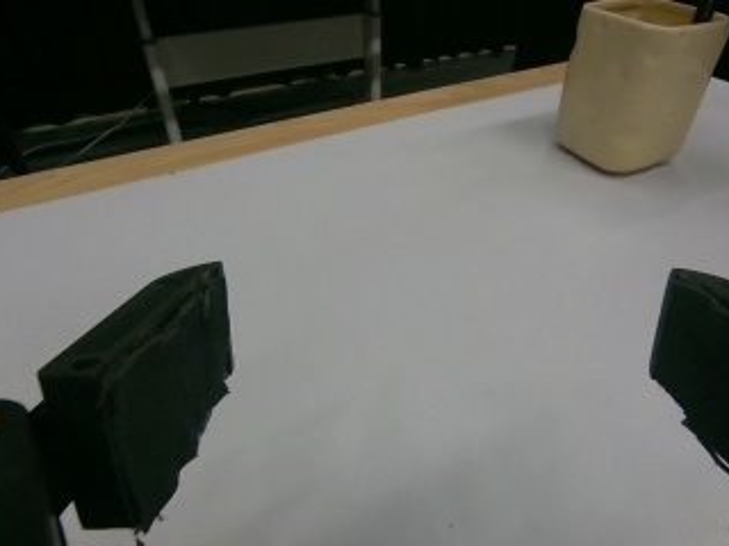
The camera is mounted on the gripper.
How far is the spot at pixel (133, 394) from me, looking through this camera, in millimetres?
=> 67 millimetres
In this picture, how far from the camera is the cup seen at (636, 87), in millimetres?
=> 332 millimetres
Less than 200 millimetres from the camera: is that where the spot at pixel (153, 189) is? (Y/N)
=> N
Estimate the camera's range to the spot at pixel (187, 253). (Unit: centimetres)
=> 31.2 centimetres
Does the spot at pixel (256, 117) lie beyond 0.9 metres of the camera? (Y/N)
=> Y
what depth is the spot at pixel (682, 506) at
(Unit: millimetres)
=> 183 millimetres
